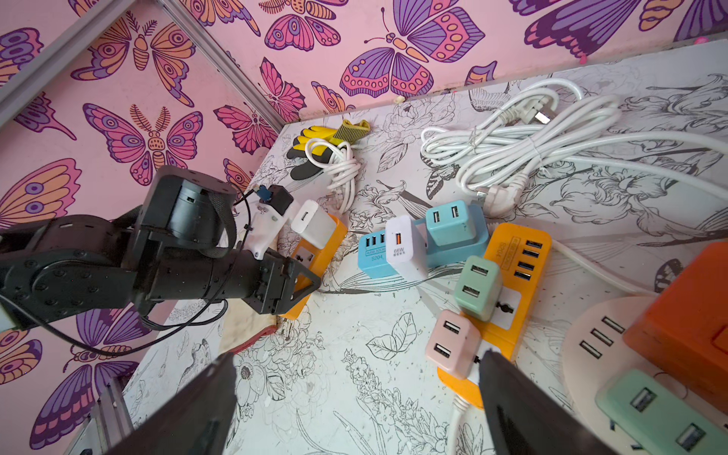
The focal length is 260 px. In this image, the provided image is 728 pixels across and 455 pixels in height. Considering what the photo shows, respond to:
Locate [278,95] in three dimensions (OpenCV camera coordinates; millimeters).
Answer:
(-223, -334, 714)

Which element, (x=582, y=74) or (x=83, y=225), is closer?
(x=83, y=225)

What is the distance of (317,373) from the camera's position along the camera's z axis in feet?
1.07

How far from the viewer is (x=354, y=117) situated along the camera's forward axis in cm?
56.9

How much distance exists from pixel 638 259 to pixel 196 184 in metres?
0.39

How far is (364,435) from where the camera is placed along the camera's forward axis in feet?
0.87

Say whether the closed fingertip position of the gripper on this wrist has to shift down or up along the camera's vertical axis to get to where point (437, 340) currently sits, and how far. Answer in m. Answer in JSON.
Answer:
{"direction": "down", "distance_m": 0.035}

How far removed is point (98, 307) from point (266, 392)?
23.0 cm

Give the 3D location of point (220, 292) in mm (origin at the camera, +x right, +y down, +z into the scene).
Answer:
(-147, 69, 273)

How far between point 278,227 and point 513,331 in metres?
0.27

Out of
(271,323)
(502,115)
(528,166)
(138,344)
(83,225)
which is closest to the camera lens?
(83,225)

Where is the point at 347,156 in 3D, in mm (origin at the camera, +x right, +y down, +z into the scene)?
(-19, -114, 461)

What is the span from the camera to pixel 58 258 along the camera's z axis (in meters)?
0.18

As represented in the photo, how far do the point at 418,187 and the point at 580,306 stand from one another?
0.739ft

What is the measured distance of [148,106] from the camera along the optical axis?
1.893ft

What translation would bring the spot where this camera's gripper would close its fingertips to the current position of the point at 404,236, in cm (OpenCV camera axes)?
(4.7, -3.9, 16.5)

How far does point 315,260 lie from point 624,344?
12.67 inches

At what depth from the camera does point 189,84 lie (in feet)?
2.07

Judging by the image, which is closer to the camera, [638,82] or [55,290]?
[55,290]

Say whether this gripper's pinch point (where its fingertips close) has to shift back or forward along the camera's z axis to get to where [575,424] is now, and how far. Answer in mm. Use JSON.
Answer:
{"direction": "back", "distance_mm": 33}

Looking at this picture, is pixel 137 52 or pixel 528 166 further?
pixel 137 52

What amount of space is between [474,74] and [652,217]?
32.2 centimetres

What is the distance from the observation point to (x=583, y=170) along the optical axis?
10.88 inches

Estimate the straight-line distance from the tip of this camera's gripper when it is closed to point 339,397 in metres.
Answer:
0.25

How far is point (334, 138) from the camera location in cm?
50.8

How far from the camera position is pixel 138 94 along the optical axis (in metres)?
0.56

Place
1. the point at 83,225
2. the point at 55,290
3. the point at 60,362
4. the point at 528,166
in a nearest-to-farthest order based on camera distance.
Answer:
the point at 55,290 → the point at 83,225 → the point at 528,166 → the point at 60,362
